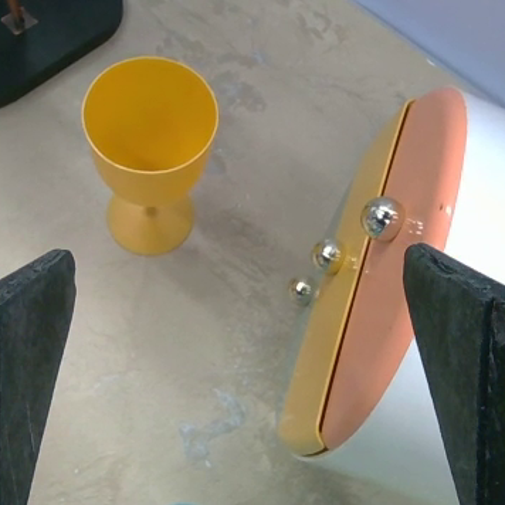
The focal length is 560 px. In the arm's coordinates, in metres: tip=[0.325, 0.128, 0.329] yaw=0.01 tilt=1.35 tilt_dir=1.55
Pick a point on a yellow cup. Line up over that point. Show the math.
Yellow cup: pixel (151, 109)
Going straight down, the gripper lands at: (174, 392)
Gap right in the image ≈ -0.031 m
Gap up in the image ≈ 0.172 m
Image right, in the arm's axes = (cos(yaw), sin(yaw)) = (cos(0.01), sin(0.01)) = (1.000, 0.010)
Image up, in the arm's axes = (-sin(yaw), cos(yaw)) = (-0.010, 1.000)
Move = gap right × image right + gap up × image up = -0.031 × (1.000, 0.010) + 0.172 × (-0.010, 1.000) = (-0.033, 0.172) m
New position = tip + move = (0.325, 0.128) + (-0.033, 0.172) = (0.292, 0.300) m
Distance to move = √((-0.033)² + 0.172²) = 0.175 m
Lined up to begin with (within 0.02 m)? 0.175 ≥ 0.02, so no
